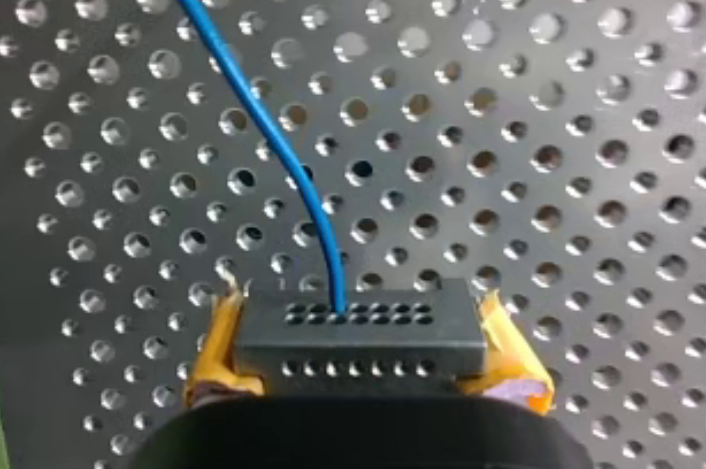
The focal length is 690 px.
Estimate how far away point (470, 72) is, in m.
0.216
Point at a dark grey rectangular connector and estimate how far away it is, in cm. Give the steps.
Location: (396, 348)
Edges: (234, 347), (480, 335)
Size in pixels = √((480 - 234)² + (347 - 335)²) = 246 px
Real size ≈ 4.0 cm
Depth = focal length × real size / size in pixels = 690 × 4.0 / 246 = 11.2 cm
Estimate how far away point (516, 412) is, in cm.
8.1
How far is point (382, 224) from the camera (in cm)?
23.3
